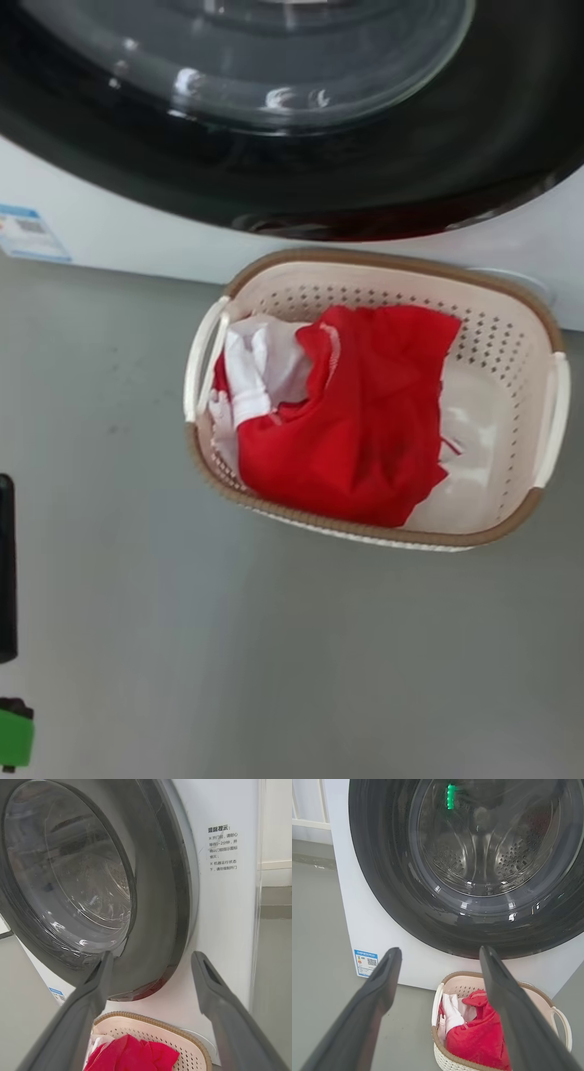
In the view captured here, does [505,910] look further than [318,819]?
No

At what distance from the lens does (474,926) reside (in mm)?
464

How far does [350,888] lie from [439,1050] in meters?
0.41

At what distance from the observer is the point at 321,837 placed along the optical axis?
3.947 feet

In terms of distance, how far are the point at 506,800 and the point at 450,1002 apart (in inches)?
16.96

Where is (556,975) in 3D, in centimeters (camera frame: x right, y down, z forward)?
(31.0, 13.0, 50.1)

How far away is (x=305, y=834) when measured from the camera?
120.0cm

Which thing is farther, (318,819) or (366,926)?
(318,819)

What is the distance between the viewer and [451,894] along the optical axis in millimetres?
464

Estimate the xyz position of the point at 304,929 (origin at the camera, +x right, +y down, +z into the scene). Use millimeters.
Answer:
(-480, 18, 708)

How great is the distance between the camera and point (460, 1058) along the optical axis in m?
0.40

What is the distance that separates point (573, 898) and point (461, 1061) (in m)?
0.41

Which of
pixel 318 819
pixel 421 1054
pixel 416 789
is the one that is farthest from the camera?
pixel 318 819

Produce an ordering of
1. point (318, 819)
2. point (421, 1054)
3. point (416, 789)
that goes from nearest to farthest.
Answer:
point (416, 789)
point (421, 1054)
point (318, 819)

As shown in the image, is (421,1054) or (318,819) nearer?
(421,1054)

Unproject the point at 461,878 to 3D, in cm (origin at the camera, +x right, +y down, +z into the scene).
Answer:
(5.5, -10.6, 45.4)

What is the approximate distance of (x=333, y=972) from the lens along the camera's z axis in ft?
1.96

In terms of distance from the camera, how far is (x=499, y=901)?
0.46m

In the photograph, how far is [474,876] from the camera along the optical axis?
451 mm

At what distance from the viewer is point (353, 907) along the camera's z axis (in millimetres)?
470

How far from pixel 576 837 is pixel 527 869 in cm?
10.1

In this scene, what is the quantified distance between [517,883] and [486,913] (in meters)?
0.10

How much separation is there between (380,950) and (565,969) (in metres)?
0.48
